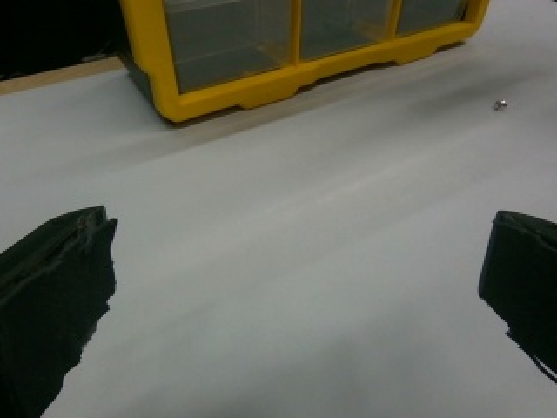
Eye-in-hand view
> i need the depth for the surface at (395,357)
0.181 m
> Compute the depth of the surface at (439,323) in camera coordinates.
0.195 m
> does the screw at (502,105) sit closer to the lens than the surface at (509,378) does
no
